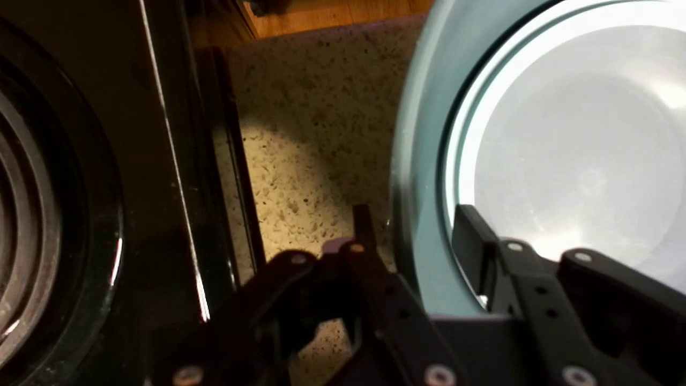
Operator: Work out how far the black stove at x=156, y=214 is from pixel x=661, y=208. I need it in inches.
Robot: approx 10.5 inches
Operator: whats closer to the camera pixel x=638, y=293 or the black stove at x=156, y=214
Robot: I'd say pixel x=638, y=293.
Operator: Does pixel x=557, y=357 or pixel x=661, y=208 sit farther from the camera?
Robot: Looks like pixel x=661, y=208.
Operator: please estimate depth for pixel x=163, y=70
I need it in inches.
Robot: 7.5 inches, roughly.
